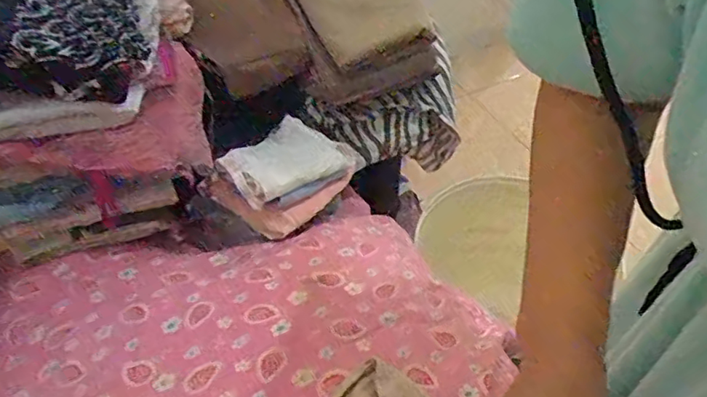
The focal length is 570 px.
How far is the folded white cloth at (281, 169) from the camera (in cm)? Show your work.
Endpoints: (237, 191), (350, 147)
Physical size ≈ 14.1 cm
Size in the image = √((350 − 237)² + (191 − 147)²) = 121 px
Distance = focal length × physical size ÷ size in the image = 570 × 14.1 ÷ 121 = 66.4 cm
